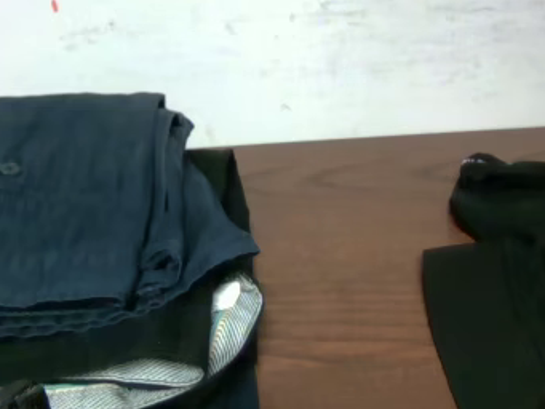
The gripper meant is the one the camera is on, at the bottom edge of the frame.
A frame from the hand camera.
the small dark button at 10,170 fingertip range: 11.5in.
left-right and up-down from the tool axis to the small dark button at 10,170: Left 7.0in, down 1.6in.
